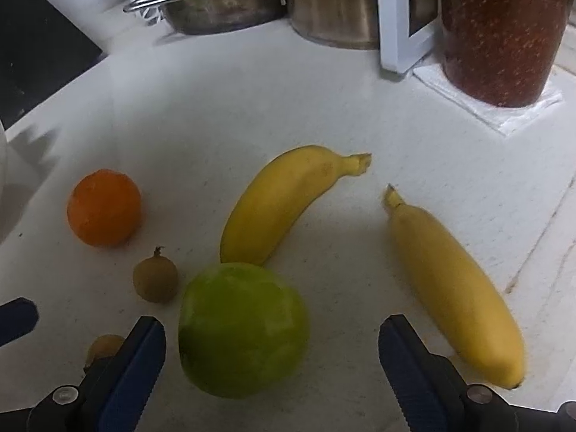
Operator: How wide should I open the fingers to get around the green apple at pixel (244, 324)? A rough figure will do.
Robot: 0.05 meters
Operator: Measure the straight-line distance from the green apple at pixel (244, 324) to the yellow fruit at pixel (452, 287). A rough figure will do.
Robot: 0.08 meters
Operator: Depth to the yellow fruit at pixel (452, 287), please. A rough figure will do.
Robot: 0.13 meters
